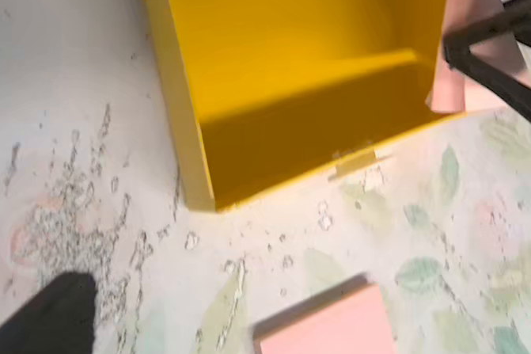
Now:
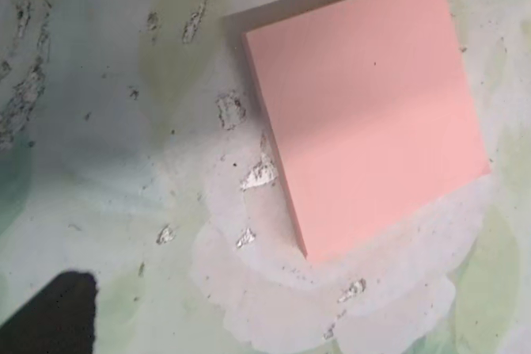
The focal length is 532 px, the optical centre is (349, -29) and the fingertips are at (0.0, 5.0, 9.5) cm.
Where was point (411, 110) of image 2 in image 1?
out of view
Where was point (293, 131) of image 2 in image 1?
out of view
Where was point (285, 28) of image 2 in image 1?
[283, 336]
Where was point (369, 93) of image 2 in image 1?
out of view
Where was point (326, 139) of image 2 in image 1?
out of view
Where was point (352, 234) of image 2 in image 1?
out of view
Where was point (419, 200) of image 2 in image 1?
out of view
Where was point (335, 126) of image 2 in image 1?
out of view
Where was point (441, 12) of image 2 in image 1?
[380, 312]
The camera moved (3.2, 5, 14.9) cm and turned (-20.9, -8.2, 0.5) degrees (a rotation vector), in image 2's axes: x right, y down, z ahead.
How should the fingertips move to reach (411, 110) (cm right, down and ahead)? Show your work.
Match in image 1: out of view, so can't triangulate
Depth ≈ 19.8 cm
Right of the camera ≈ 2.3 cm
Down from the camera ≈ 4.8 cm
From the fingertips = (right, down, depth) − fingertips = (2.3, 4.8, 19.8) − (0.0, 5.0, 9.5) = (2.3, -0.2, 10.3) cm
Between the fingers? no
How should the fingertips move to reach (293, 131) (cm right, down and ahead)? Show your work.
Match in image 1: out of view, so can't triangulate
Depth ≈ 18.1 cm
Right of the camera ≈ -1.9 cm
Down from the camera ≈ 5.1 cm
From the fingertips = (right, down, depth) − fingertips = (-1.9, 5.1, 18.1) − (0.0, 5.0, 9.5) = (-1.9, 0.1, 8.6) cm
Between the fingers? no
